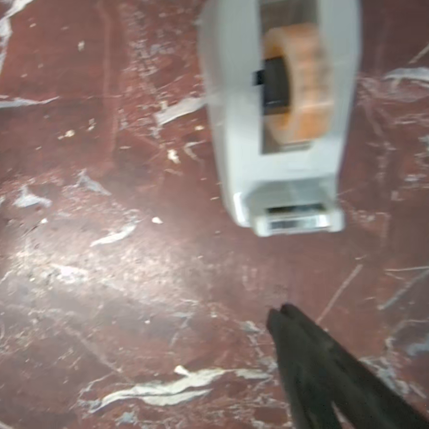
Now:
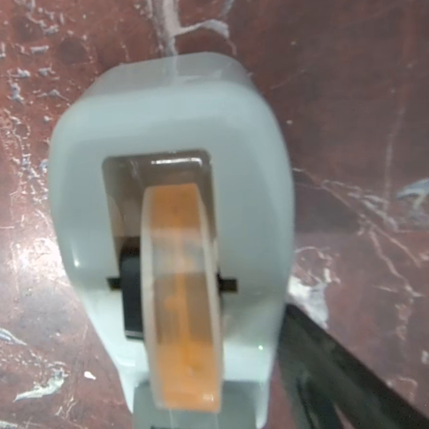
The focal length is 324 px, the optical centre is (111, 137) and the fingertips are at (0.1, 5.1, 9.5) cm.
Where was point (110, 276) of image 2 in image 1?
[257, 70]
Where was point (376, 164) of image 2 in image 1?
[371, 57]
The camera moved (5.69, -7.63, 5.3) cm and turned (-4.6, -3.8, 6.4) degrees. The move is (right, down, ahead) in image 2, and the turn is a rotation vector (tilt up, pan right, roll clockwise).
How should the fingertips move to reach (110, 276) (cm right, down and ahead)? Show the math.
Match in image 1: (257, 70)
Lens distortion: small
Without the rotation = (257, 70) rotated by (4.6, 3.8, -6.4) degrees = (277, 22)
Parallax in y = 22 − 276 = -254 px
Pixels from centre = 22 − 137 = -115 px
Depth = (focal length × move down − pixels from centre × move ahead) / parallax = (324 × (-7.63) − (-115) × 5.3) / (-254) = (-2472.12 − (-609.5)) / (-254) = -1862.62 / (-254) = 7.3 cm
Right of the camera ≈ 0.0 cm
Down from the camera ≈ 2.9 cm
Offset = (right, down, depth) − fingertips = (0.0, 2.9, 7.3) − (0.1, 5.1, 9.5) = (-0.1, -2.2, -2.2) cm
If I closed now, would that point be between the fingertips? no
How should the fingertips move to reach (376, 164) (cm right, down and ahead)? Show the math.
Match in image 1: (371, 57)
Lens distortion: small
Without the rotation = (371, 57) rotated by (4.6, 3.8, -6.4) degrees = (403, -9)
Parallax in y = -9 − 164 = -173 px
Pixels from centre = -9 − 137 = -146 px
Depth = (focal length × move down − pixels from centre × move ahead) / parallax = (324 × (-7.63) − (-146) × 5.3) / (-173) = (-2472.12 − (-773.8)) / (-173) = -1698.32 / (-173) = 9.8 cm
Right of the camera = (x − centre x) × depth / focal length = (376 − 111) × 9.8 / 324 = 8.0 cm
Down from the camera = (y − centre y) × depth / focal length = (164 − 137) × 9.8 / 324 = 0.8 cm
Offset = (right, down, depth) − fingertips = (8.0, 0.8, 9.8) − (0.1, 5.1, 9.5) = (7.9, -4.3, 0.3) cm
If I closed now, would that point be between the fingertips? no
